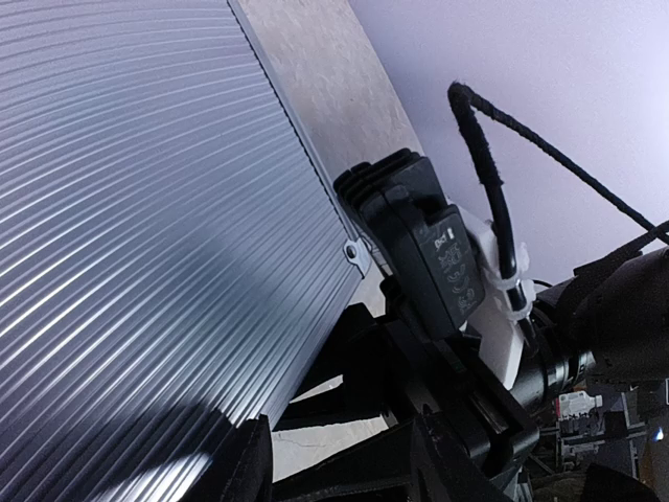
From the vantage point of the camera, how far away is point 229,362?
98 mm

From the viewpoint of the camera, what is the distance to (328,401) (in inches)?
6.16

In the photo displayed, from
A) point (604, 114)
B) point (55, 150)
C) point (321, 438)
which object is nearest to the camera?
point (55, 150)

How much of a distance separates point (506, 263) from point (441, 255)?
0.76 inches

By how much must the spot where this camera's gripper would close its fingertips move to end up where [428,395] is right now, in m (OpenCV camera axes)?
(0.031, 0.000, 0.027)

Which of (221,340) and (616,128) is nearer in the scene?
(221,340)

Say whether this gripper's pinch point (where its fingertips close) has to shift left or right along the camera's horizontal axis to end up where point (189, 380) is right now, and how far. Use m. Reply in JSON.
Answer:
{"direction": "left", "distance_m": 0.039}

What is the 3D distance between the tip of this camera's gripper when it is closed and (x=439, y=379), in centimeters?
4.8

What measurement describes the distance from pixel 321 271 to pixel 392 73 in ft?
1.71

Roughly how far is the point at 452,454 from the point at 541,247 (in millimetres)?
663

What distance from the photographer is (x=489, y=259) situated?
94mm

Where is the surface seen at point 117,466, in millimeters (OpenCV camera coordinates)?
(-48, 48, 62)

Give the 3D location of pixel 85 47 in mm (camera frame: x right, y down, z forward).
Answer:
(-72, -59, 78)

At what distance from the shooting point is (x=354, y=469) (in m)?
0.11

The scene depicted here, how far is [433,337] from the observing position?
10.4 cm

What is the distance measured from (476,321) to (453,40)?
0.54 m

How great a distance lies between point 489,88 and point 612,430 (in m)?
3.56

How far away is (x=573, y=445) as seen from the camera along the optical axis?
2.44m

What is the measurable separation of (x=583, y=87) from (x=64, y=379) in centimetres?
67.0

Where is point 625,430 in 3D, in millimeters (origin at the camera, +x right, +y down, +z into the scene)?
(2626, 1619, 2342)

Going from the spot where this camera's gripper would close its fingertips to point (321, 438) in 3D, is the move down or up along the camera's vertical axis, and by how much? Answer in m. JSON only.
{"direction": "down", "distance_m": 0.066}

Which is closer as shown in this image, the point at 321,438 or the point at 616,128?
the point at 321,438

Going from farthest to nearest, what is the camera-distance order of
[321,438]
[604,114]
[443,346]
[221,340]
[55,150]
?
[604,114]
[321,438]
[443,346]
[221,340]
[55,150]

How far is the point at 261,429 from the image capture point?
8.7 cm

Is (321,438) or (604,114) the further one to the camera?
(604,114)

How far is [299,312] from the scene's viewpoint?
0.423 ft

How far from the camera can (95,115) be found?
0.08m
